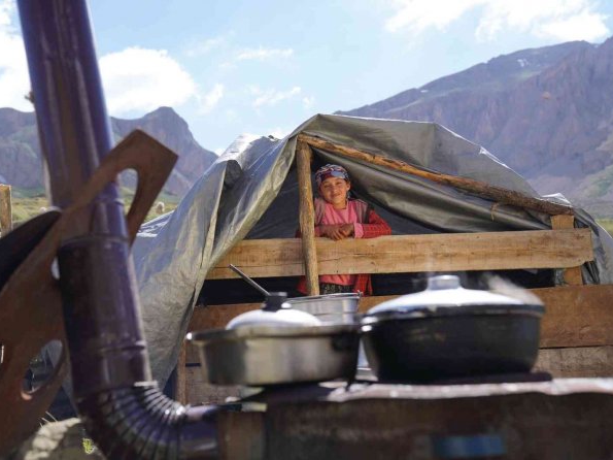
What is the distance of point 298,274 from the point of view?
652 cm

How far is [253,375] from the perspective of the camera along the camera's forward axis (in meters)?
2.43

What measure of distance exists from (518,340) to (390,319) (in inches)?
17.9

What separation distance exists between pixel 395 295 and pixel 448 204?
1.04m

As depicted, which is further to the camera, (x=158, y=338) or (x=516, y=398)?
(x=158, y=338)

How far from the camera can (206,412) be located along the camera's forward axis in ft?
8.24

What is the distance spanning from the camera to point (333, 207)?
22.6 ft

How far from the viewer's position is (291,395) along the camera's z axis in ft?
7.75

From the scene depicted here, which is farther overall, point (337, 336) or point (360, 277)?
point (360, 277)

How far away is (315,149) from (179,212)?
1457 millimetres

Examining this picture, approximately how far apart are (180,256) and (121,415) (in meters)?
3.88

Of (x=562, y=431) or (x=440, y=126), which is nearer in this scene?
(x=562, y=431)

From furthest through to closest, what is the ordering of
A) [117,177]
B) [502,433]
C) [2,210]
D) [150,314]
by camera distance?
[2,210], [150,314], [117,177], [502,433]

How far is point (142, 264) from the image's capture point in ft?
20.9

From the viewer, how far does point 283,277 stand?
7946 millimetres

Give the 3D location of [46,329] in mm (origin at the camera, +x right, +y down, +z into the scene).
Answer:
(-1070, 410, 2893)

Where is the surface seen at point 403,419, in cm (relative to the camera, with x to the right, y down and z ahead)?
(31, 61, 225)

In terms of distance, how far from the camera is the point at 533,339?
254cm

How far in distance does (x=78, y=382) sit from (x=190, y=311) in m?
3.81

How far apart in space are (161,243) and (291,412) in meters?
4.31

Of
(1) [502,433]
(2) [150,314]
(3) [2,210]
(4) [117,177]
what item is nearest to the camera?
(1) [502,433]

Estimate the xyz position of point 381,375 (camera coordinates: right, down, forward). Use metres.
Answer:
(0.29, 0.55, 2.66)

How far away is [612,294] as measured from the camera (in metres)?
6.36
